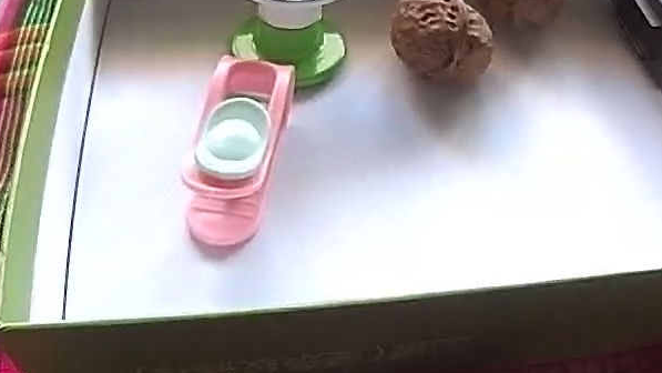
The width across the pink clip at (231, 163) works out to 1.8 cm.
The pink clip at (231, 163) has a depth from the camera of 13.3 cm.
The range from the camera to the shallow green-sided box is 16.8 cm.
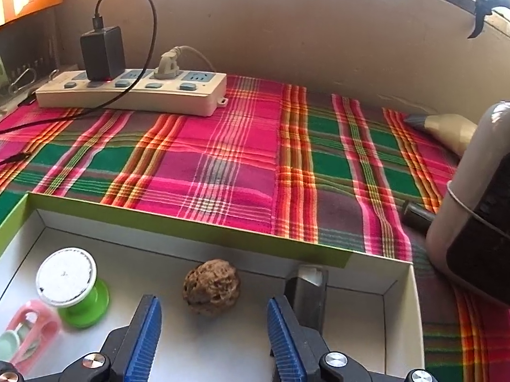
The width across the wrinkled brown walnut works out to 2.9 cm.
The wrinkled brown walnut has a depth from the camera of 13.7 cm.
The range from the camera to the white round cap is 13.4 cm.
